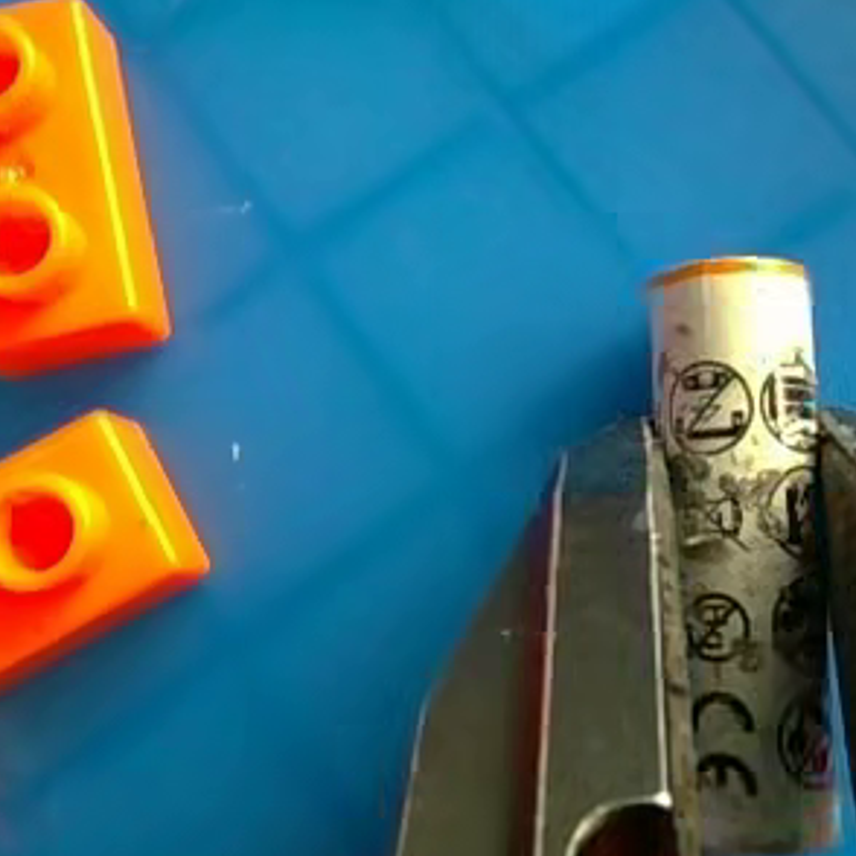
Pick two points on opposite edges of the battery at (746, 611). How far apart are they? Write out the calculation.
Actual size ≈ 4.6 cm
Opposite edges: (727, 257), (760, 853)
Size in the image = √((760 − 727)² + (853 − 257)²) = 597 px
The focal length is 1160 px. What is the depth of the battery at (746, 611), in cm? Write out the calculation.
Depth = focal length × actual size ÷ size in the image = 1160 × 4.6 ÷ 597 = 8.9 cm
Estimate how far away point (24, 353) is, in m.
0.098
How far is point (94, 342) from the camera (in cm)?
10.0
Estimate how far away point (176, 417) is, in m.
0.104
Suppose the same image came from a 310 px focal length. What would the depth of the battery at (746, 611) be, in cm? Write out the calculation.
Depth = focal length × actual size ÷ size in the image = 310 × 4.6 ÷ 597 = 2.4 cm
